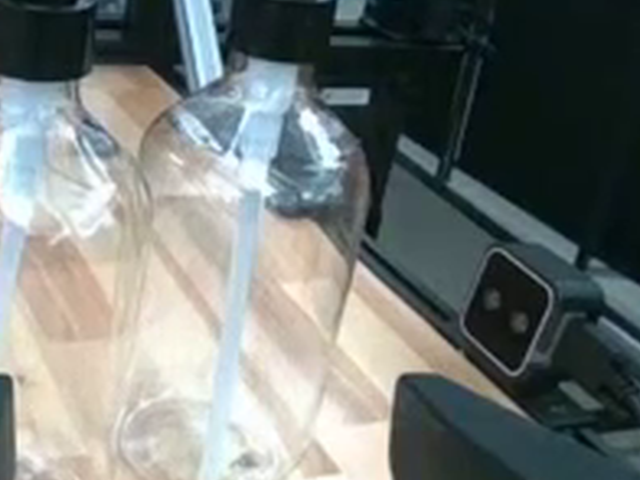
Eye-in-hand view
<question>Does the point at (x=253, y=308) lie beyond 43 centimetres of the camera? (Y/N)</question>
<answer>N</answer>
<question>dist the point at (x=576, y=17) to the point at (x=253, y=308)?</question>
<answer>Roughly 258.9 centimetres</answer>
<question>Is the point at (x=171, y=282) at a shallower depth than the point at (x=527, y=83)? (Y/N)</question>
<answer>Y</answer>
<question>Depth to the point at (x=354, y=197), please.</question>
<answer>Roughly 33.1 centimetres</answer>
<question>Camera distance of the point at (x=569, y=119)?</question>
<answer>Roughly 283.0 centimetres</answer>
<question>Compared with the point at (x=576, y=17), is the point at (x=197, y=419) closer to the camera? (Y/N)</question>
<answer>Y</answer>
